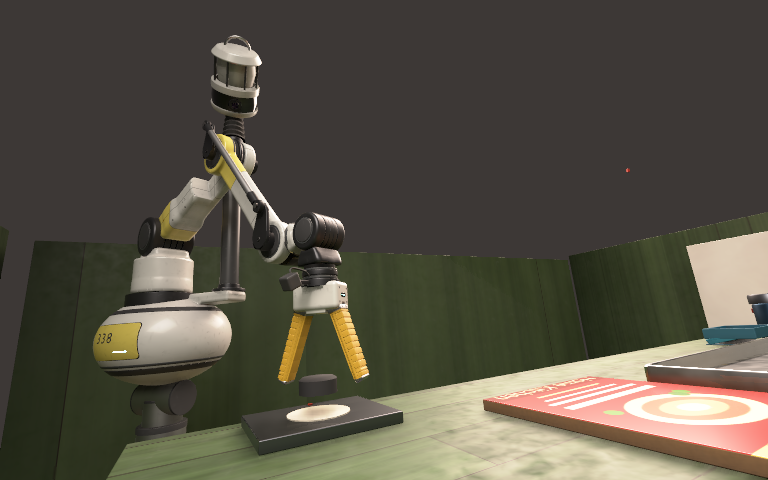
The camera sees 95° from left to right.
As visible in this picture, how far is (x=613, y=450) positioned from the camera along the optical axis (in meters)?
0.39

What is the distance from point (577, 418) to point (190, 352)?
0.89 metres

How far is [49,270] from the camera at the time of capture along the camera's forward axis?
1.51m

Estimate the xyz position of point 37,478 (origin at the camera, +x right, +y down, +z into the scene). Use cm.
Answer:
(-132.7, 91.3, 135.1)

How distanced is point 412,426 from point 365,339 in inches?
63.47

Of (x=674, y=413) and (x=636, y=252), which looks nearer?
(x=674, y=413)

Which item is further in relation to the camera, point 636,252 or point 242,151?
point 636,252

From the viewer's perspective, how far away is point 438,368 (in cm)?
230.1

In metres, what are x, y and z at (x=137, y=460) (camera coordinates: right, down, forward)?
(-0.331, 0.296, 0.474)

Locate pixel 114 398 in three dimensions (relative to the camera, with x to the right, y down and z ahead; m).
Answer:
(-1.155, 0.679, 1.512)

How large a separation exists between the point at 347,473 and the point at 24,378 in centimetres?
174.4

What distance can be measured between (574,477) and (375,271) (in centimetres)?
193.3

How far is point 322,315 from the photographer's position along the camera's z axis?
202.4cm

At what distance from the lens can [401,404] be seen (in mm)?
689

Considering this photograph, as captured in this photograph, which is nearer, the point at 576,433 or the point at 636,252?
the point at 576,433

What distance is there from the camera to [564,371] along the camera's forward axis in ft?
3.06

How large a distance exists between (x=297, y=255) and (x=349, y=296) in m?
1.49

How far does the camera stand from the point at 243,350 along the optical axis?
5.871 feet

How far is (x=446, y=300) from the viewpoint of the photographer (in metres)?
2.46

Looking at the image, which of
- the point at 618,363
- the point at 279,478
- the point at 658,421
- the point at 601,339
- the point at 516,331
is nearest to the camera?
the point at 279,478

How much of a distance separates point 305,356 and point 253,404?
0.33 meters

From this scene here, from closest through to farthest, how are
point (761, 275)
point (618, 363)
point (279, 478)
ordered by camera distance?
point (279, 478)
point (618, 363)
point (761, 275)

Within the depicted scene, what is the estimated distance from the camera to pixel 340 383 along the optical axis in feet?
6.50
